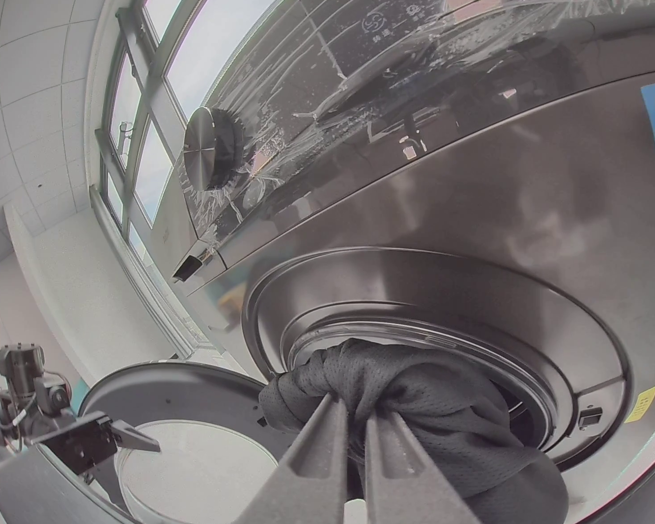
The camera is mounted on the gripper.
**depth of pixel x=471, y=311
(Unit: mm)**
127 mm

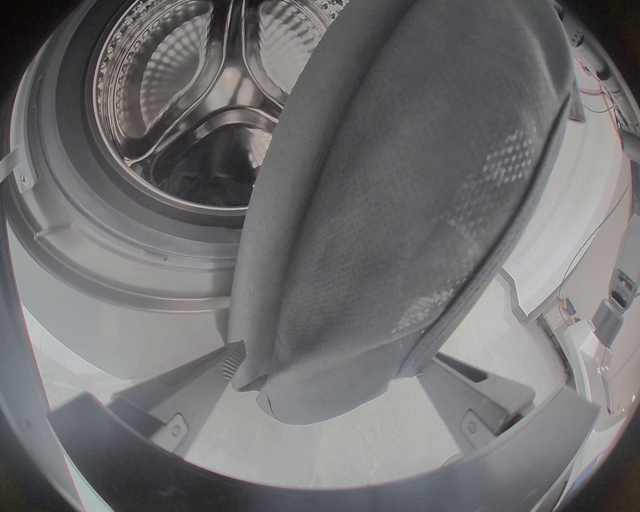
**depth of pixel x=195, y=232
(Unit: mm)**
139 mm

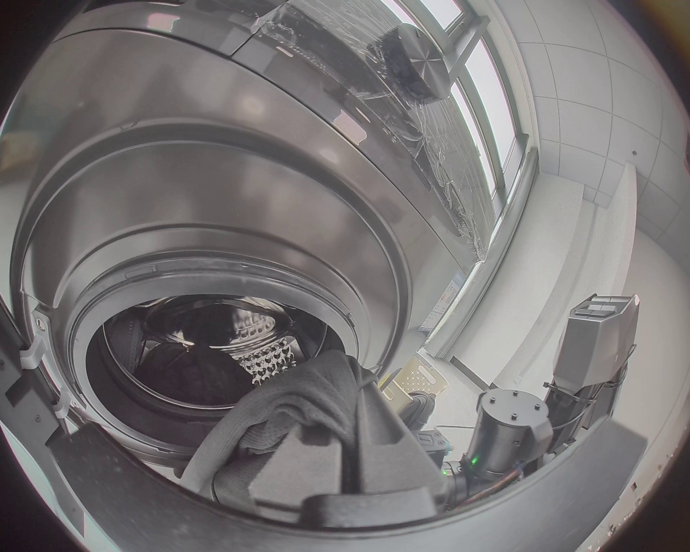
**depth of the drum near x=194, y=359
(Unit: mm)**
306 mm

